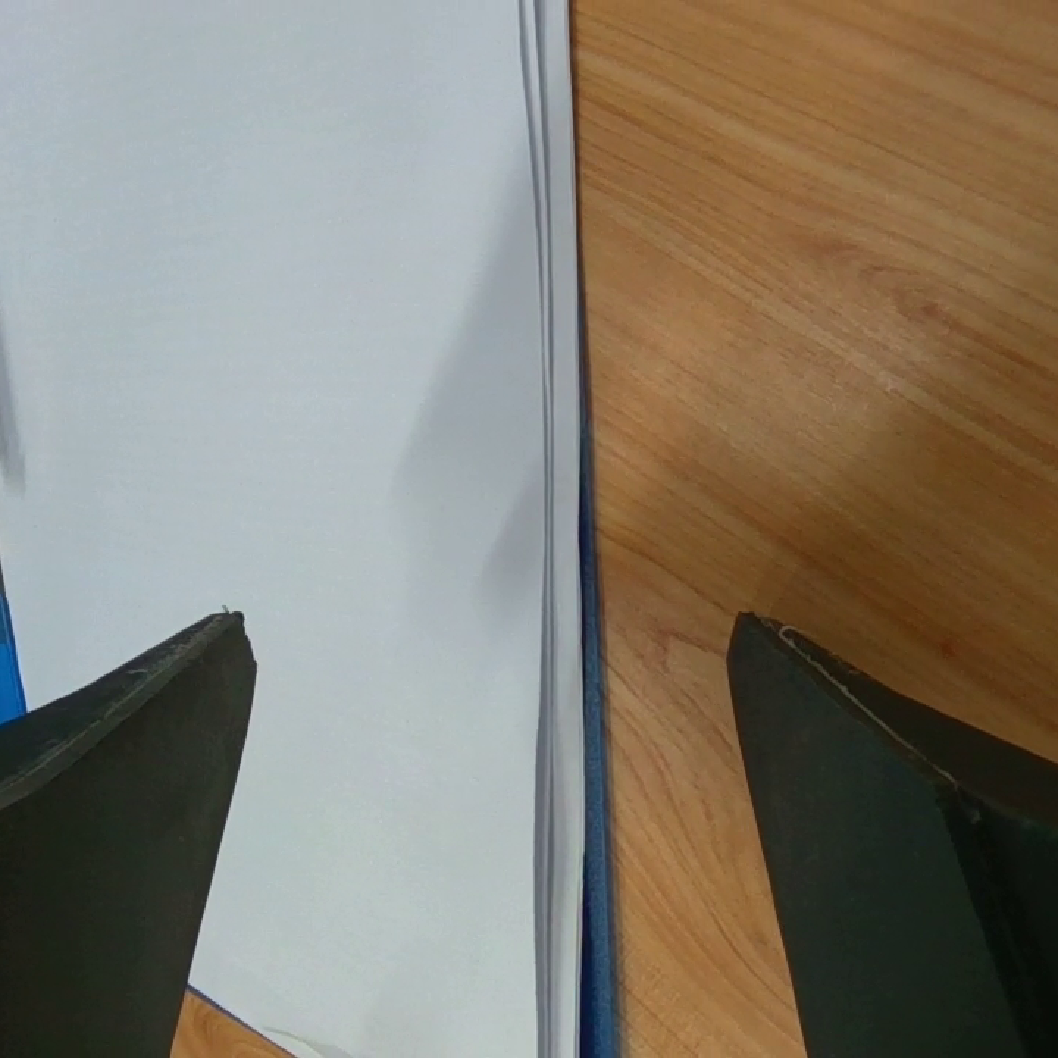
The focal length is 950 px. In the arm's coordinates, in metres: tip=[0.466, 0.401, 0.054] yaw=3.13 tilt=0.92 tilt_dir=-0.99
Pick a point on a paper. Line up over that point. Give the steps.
Paper: at (257, 181)
Spot straight below the gripper: (584, 598)
Gap right in the image ≈ -0.081 m
Gap up in the image ≈ 0.083 m
Image right, in the arm's axes = (cos(yaw), sin(yaw)) = (cos(3.13), sin(3.13)) = (-1.000, 0.012)
Image up, in the arm's axes = (-sin(yaw), cos(yaw)) = (-0.012, -1.000)
Move = gap right * image right + gap up * image up = -0.081 * (-1.000, 0.012) + 0.083 * (-0.012, -1.000) = (0.080, -0.084) m
Target = tip + move = (0.466, 0.401) + (0.080, -0.084) = (0.546, 0.317) m
Length of the move = sqrt(0.080^2 + (-0.084)^2) = 0.116 m
Lined up before the move (within 0.02 m)? 0.116 >= 0.02, so no
